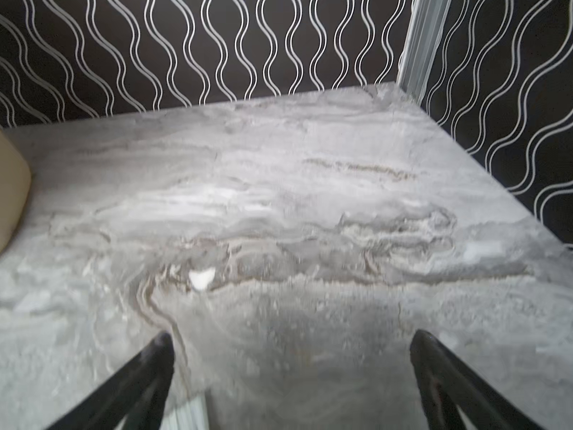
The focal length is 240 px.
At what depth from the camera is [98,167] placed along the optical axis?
0.308 metres

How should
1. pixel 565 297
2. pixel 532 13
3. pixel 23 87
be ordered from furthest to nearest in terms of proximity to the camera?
pixel 23 87
pixel 532 13
pixel 565 297

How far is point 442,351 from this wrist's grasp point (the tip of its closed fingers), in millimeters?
52

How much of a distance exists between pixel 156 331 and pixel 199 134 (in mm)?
250

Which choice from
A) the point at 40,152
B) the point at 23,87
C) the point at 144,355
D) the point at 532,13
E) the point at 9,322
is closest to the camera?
the point at 144,355

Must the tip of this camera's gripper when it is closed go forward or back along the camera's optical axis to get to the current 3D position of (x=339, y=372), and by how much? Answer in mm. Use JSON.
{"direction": "forward", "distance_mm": 51}

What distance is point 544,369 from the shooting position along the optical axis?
0.138 m

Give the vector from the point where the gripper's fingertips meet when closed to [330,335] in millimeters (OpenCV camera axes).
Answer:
(27, 26, 65)

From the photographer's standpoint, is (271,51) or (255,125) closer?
(255,125)

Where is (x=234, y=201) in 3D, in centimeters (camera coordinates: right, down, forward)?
(-5.3, -1.3, 25.0)

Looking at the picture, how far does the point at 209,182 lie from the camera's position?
0.272m

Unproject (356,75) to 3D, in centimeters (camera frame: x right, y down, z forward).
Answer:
(12.7, -23.9, 42.9)

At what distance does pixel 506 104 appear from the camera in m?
0.278

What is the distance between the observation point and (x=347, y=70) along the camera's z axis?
1.393 ft

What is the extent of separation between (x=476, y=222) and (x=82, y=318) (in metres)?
0.325

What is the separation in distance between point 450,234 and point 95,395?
237 millimetres

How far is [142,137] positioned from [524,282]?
1.457 ft

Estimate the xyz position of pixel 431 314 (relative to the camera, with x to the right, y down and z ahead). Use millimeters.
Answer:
(99, 64, 163)

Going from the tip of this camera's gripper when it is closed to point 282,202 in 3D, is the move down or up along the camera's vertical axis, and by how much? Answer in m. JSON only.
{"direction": "up", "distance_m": 0.060}

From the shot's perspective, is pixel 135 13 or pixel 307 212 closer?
pixel 307 212

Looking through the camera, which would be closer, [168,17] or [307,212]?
[307,212]

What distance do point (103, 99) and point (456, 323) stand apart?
56.3 cm

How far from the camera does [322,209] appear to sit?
23.2cm

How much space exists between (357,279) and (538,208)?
9.67 inches

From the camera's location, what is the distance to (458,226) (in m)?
0.207

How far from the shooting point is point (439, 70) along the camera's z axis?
38.5 centimetres

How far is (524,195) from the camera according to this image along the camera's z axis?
0.893 ft
